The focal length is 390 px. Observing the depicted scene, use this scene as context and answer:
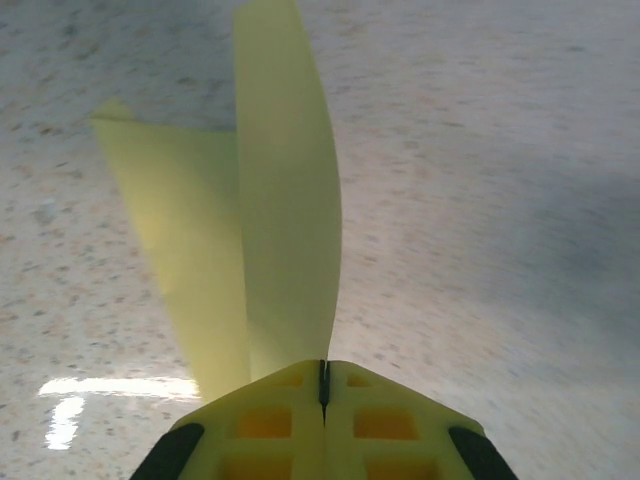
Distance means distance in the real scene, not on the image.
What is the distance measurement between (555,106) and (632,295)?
149 mm

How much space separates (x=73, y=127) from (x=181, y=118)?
4.1 cm

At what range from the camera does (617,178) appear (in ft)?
0.810

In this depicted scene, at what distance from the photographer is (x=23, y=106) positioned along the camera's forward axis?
0.479 ft

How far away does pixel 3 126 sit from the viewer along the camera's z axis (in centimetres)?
14.5

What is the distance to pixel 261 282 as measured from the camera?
0.613ft

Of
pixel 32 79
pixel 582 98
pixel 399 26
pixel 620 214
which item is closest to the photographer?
pixel 32 79

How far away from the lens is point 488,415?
0.243 m

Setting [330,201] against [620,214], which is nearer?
[330,201]

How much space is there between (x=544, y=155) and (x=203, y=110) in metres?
0.191

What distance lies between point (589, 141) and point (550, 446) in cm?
20.5

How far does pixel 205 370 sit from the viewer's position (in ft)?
0.599

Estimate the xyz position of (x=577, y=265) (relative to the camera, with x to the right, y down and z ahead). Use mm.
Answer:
(165, 17, 247)

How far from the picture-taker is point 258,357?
19.0cm

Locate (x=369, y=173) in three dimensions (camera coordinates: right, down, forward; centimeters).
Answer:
(2.5, -3.3, 19.3)

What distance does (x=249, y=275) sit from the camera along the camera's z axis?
18.4 centimetres

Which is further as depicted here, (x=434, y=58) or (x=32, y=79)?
(x=434, y=58)

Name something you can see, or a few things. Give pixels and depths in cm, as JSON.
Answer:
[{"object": "paper plane", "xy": [288, 200], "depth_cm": 18.6}]
